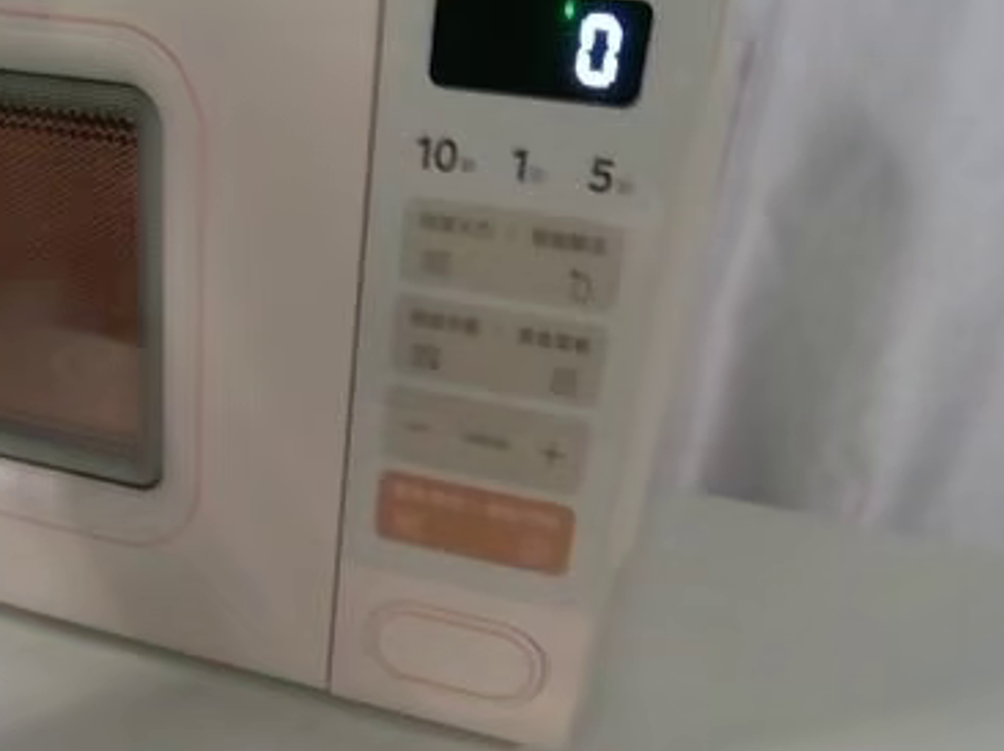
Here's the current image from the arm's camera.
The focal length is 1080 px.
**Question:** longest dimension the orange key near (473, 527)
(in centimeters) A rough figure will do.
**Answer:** About 6 centimeters, I think.

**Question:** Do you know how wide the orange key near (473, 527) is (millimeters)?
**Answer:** Probably around 21 millimeters.

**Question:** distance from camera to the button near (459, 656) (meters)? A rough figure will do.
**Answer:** Its depth is about 0.34 meters.

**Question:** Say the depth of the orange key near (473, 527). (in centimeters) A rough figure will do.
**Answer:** It's 32 centimeters away.

